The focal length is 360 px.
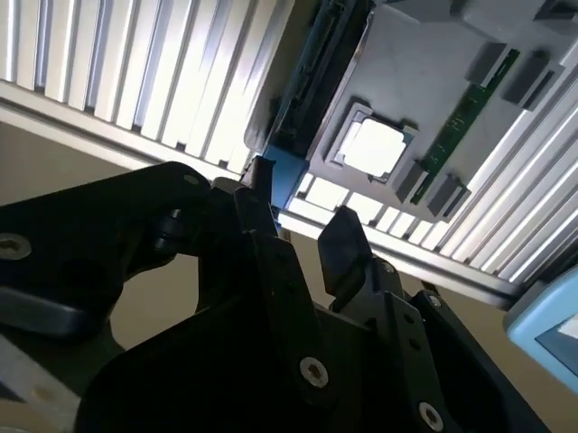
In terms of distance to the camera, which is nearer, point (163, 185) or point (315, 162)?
point (163, 185)

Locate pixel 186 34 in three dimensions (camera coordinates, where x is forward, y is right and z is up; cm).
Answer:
(27.5, -7.8, 14.0)

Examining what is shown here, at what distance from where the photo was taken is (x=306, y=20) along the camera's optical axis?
263 mm

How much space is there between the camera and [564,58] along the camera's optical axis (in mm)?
275

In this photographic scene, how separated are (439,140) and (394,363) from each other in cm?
26.5

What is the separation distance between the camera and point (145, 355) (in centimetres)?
6.3

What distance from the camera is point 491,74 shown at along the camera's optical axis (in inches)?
10.19

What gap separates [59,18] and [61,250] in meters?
0.287

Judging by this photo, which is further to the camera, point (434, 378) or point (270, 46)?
point (270, 46)

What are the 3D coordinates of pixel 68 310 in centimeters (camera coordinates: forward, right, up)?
(6.0, -3.7, -1.6)

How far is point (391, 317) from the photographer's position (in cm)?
9.0

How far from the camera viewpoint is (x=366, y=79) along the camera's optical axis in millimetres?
281

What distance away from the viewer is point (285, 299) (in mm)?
79

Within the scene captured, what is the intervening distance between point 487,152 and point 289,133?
0.238 m

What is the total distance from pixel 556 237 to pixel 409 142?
204 mm

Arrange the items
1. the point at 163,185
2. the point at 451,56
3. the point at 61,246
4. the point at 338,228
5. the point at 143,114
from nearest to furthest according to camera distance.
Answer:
the point at 61,246
the point at 163,185
the point at 338,228
the point at 451,56
the point at 143,114

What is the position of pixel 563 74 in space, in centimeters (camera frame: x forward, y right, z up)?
(28.4, 22.1, 11.3)

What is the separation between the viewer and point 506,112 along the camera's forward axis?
0.296m

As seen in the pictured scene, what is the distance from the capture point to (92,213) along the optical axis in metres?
0.080

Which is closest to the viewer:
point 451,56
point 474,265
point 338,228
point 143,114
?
point 338,228

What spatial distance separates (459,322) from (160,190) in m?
0.096

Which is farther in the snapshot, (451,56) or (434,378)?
(451,56)
